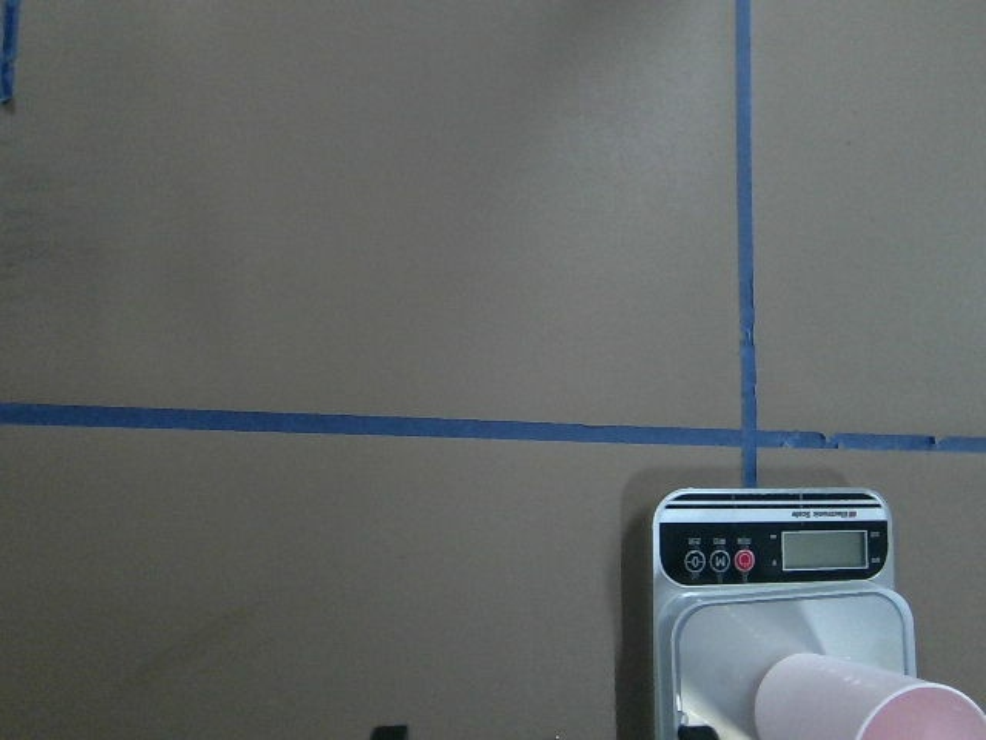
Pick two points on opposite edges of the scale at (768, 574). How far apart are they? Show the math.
True size ≈ 14.4 cm
Edges: (653, 615), (909, 611)
Size in the image = √((909 − 653)² + (615 − 611)²) = 256 px
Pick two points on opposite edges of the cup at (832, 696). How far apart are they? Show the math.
True size ≈ 9.5 cm
Edges: (755, 696), (968, 696)
Size in the image = 968 − 755 = 213 px
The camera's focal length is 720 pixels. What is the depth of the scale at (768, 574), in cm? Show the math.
Depth = focal length × true size ÷ size in the image = 720 × 14.4 ÷ 256 = 40.5 cm
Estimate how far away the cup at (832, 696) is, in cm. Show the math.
Depth = focal length × true size ÷ size in the image = 720 × 9.5 ÷ 213 = 32.1 cm
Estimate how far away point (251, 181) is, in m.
0.366
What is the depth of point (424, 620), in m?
0.369
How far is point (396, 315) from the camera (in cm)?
37.8
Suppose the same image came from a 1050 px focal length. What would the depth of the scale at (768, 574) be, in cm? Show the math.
Depth = focal length × true size ÷ size in the image = 1050 × 14.4 ÷ 256 = 59.1 cm
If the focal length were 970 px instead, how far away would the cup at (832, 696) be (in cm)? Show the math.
Depth = focal length × true size ÷ size in the image = 970 × 9.5 ÷ 213 = 43.3 cm
